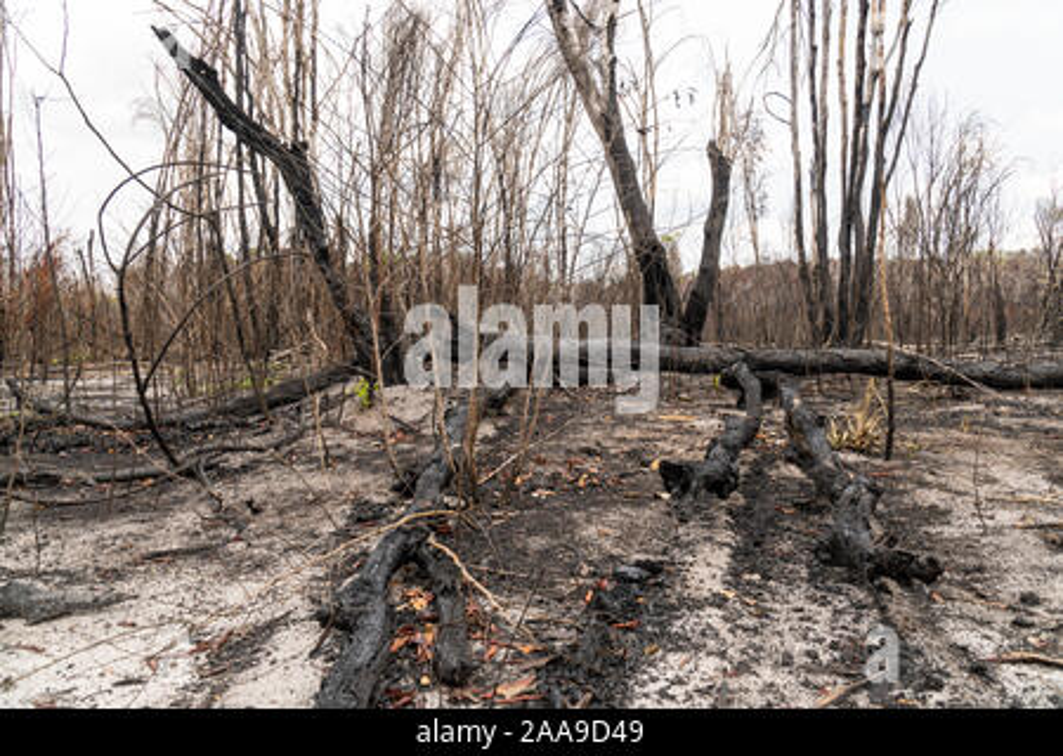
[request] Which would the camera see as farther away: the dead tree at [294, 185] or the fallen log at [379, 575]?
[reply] the dead tree
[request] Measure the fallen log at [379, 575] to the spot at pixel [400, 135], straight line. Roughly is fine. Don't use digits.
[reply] seven feet
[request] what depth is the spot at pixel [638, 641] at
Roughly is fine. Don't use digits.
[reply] nine feet
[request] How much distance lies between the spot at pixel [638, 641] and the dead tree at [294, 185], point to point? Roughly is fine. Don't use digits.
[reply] eleven feet
